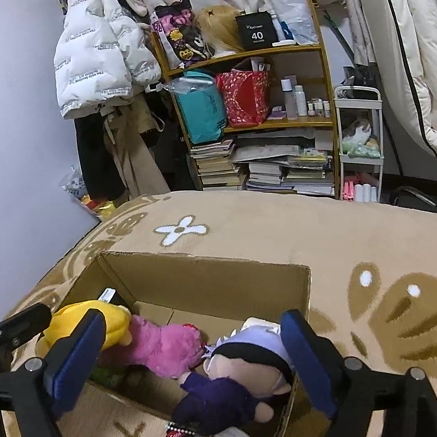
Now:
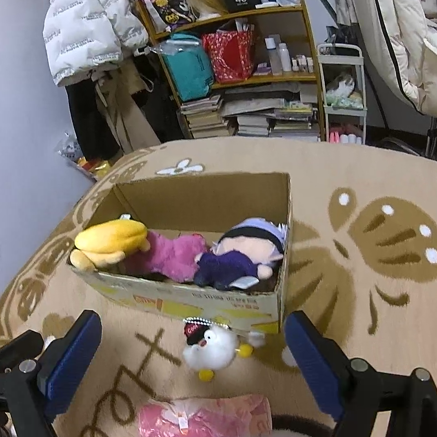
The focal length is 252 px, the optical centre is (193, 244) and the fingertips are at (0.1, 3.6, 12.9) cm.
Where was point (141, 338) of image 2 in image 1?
[120, 428]
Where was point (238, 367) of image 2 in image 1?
out of view
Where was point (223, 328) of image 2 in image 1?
out of view
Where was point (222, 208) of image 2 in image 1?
[224, 295]
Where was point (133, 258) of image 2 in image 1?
[112, 351]
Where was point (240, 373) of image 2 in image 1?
out of view
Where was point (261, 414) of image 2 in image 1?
out of view
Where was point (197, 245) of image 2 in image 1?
[188, 339]
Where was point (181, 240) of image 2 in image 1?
[170, 331]
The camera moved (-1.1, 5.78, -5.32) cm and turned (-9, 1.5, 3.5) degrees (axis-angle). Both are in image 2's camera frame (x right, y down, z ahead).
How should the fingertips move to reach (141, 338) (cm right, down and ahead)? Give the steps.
Match in image 1: (120, 428)
Lens distortion: too large to triangulate
Depth by eye ≈ 30.5 cm
Right of the camera ≈ -6.7 cm
Down from the camera ≈ 12.2 cm
Offset = (right, down, depth) - fingertips = (-6.7, 12.2, 30.5) - (0.1, 3.6, 12.9) = (-6.8, 8.6, 17.6) cm
Between the fingers? no
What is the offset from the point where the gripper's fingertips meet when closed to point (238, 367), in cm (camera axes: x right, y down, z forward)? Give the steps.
Match in image 1: out of view, so can't triangulate
Depth by eye ≈ 24.8 cm
Right of the camera ≈ 4.9 cm
Down from the camera ≈ 13.4 cm
Offset = (right, down, depth) - fingertips = (4.9, 13.4, 24.8) - (0.1, 3.6, 12.9) = (4.8, 9.8, 11.9) cm
Between the fingers? no
